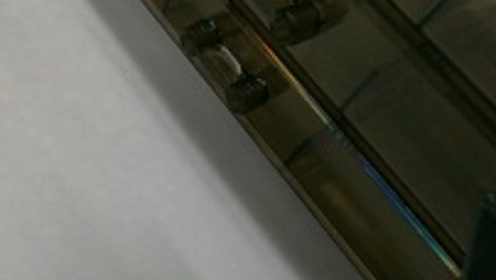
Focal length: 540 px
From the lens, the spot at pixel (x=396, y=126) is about 6 inches away.
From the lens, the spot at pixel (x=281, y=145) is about 7 inches away.
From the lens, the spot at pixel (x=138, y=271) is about 6 inches away.
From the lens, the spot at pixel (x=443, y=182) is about 6 inches away.
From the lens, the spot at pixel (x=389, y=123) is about 6 inches away.
